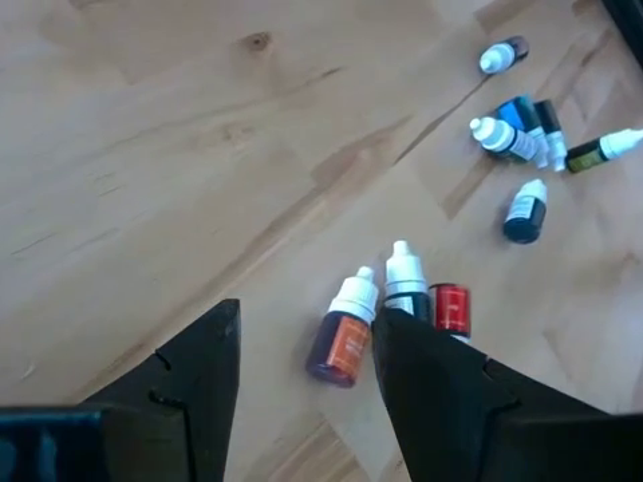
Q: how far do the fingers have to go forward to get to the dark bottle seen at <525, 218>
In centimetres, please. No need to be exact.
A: 16 cm
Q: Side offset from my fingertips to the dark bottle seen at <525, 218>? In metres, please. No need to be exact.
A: 0.14 m right
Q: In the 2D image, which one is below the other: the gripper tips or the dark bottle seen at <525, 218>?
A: the gripper tips
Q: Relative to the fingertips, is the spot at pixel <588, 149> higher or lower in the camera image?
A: higher
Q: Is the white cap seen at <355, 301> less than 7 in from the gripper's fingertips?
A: yes
